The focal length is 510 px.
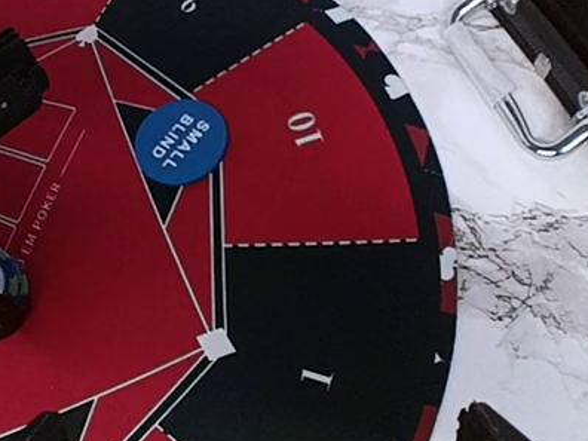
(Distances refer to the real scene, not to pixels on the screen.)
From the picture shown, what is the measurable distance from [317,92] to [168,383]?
0.160 m

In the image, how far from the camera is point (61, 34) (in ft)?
0.940

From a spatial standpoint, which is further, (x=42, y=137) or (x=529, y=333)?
(x=42, y=137)

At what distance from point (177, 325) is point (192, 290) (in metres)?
0.018

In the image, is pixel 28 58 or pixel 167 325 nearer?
pixel 28 58

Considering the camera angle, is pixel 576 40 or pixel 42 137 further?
pixel 42 137

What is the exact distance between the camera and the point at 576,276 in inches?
8.67

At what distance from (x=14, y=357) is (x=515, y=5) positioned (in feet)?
1.043

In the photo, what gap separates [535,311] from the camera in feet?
0.709

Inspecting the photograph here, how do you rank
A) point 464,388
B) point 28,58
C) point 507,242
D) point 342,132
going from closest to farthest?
point 28,58, point 464,388, point 507,242, point 342,132

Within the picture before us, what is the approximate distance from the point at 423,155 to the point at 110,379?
0.592ft

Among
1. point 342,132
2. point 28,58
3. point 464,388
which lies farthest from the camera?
point 342,132

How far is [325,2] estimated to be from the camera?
0.282 meters

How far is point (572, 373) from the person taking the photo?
8.07 inches

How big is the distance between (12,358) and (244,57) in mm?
199

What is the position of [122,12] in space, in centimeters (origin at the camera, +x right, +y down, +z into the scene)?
(-10.6, -12.9, 28.9)

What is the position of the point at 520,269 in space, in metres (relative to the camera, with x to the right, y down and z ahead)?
(0.106, 0.024, 0.223)

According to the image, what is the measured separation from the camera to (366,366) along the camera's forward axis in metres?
0.211

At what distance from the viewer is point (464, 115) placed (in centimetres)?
25.3

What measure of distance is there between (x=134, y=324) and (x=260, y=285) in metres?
0.060

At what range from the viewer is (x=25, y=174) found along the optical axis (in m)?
0.252

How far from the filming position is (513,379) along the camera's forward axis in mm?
207

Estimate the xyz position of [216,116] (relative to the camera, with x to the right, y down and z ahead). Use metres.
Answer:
(-0.039, -0.052, 0.252)
